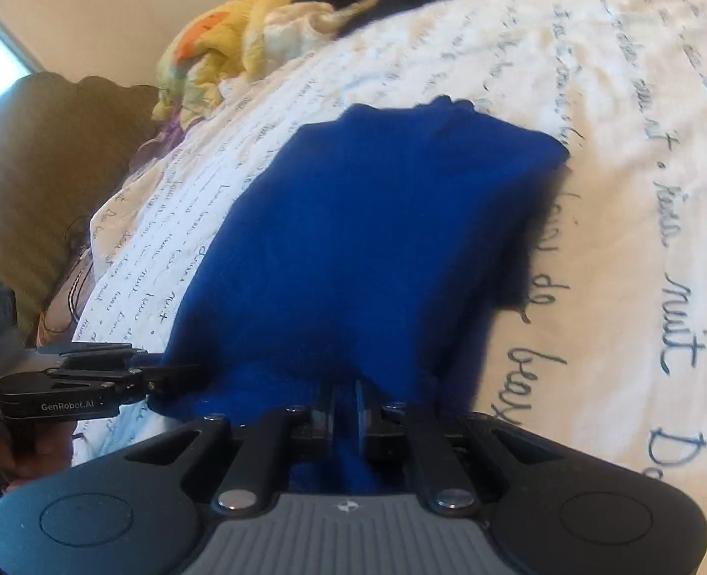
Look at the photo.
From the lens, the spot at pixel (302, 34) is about 72.6 cm away.
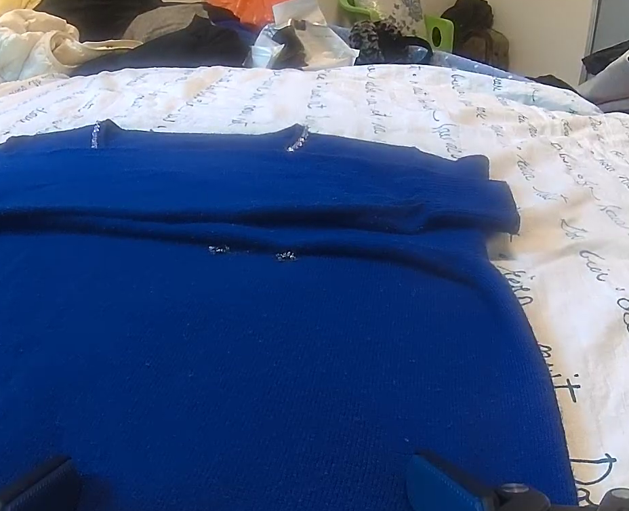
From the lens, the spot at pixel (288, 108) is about 52.4 cm away.
